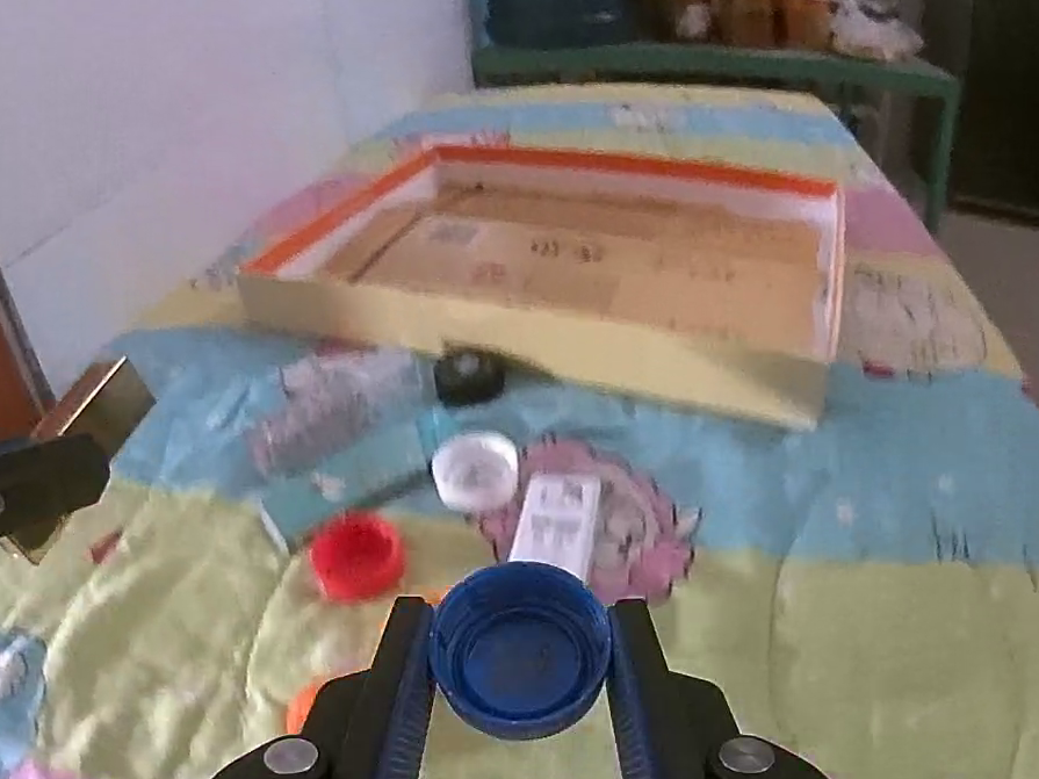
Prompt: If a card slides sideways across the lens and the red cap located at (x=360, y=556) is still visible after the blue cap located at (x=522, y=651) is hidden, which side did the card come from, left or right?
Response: right

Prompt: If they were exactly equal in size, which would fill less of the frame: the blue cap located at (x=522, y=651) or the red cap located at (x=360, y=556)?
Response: the red cap

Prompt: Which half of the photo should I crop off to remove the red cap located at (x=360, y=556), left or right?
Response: left

